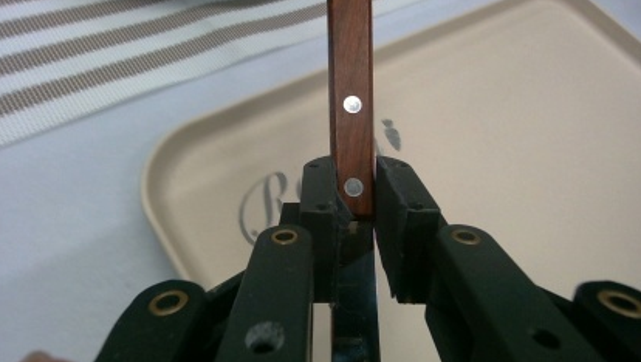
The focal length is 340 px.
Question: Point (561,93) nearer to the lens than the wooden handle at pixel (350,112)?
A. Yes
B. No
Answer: B

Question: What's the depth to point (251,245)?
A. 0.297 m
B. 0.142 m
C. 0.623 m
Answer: B

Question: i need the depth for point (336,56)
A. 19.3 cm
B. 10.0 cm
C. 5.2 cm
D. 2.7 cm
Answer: B

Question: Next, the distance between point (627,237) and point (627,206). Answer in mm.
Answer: 23 mm

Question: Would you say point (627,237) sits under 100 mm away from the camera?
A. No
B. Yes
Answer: A

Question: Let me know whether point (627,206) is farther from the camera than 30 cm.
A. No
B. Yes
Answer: A

